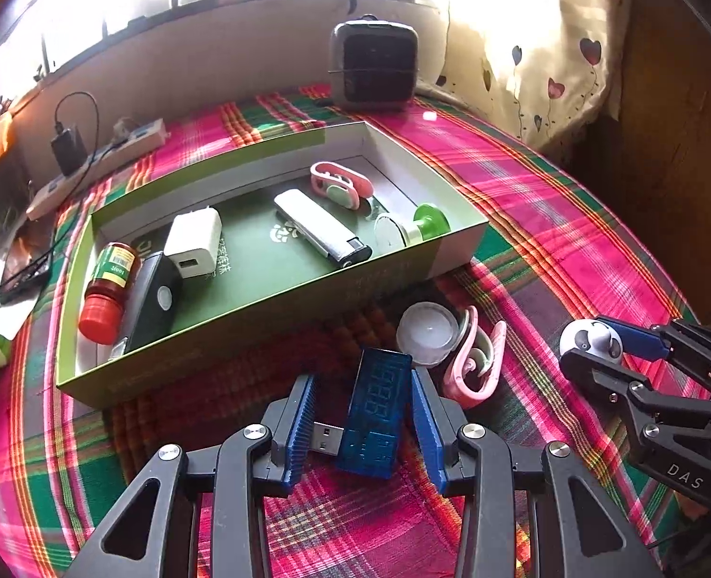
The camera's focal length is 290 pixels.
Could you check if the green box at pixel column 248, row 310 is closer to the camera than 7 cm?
no
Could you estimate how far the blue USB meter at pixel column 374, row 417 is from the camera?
The blue USB meter at pixel column 374, row 417 sits about 10.6 cm away.
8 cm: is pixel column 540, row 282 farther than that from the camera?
yes
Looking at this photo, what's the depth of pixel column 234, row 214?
Maybe 19.2 cm.
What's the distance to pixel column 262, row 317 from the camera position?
Pixel column 262, row 317 sits about 11.6 cm away.
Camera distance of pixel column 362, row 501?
Its depth is about 9.4 cm.
